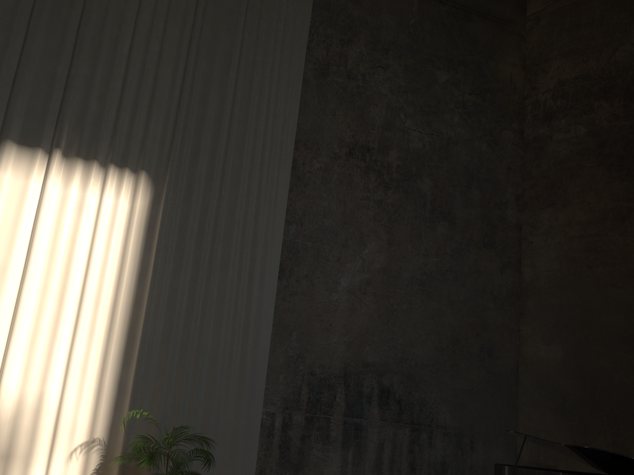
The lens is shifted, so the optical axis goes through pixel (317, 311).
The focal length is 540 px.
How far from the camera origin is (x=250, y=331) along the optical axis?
704 cm

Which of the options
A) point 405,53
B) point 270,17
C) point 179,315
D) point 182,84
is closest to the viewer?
point 179,315

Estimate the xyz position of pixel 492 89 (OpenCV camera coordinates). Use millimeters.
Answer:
(2974, -3759, 9219)

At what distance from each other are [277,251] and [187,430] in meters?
2.60

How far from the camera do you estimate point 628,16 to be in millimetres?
8833

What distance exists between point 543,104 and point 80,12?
23.6 ft

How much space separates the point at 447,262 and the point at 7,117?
6.22 m

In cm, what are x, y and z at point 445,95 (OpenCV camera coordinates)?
(210, -353, 890)

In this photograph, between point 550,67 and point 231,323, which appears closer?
point 231,323

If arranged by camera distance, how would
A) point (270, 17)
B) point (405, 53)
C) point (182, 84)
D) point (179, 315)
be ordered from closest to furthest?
point (179, 315) → point (182, 84) → point (270, 17) → point (405, 53)

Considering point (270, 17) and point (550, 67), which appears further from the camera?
point (550, 67)

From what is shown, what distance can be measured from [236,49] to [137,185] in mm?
2519

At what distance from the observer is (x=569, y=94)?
350 inches

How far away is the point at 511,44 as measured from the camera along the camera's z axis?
9535 millimetres

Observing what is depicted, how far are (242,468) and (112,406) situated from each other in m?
1.73

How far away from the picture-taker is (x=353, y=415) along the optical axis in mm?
7444

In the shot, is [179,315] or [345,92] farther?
[345,92]

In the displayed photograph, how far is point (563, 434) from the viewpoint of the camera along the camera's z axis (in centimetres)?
774

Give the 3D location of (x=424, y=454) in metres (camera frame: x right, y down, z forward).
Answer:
(1.51, 2.02, 7.65)

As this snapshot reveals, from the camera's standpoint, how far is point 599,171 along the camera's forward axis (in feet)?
27.5

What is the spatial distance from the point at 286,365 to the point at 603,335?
4.56 meters

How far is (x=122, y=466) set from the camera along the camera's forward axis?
20.6 feet

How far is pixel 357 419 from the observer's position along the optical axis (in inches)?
293
